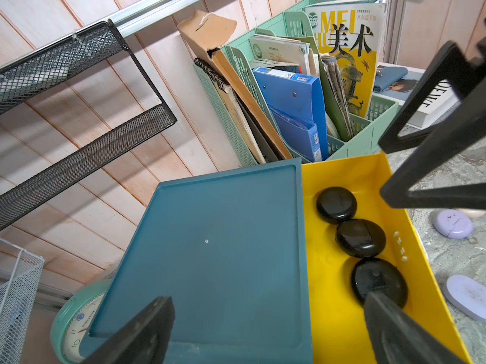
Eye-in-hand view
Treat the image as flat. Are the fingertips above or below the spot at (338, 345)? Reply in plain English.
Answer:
The fingertips appear above the spot at (338, 345) in the image.
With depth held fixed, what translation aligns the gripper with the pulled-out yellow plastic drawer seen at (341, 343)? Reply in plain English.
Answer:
Pointing the fingers straight at the pulled-out yellow plastic drawer seen at (341, 343) calls for a shift of 0.064m to the right and 0.109m down.
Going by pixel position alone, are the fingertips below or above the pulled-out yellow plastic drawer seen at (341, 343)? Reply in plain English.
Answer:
In the picture, the fingertips are above the pulled-out yellow plastic drawer seen at (341, 343).
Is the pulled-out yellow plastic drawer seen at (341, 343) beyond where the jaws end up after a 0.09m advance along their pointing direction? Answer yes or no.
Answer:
No.
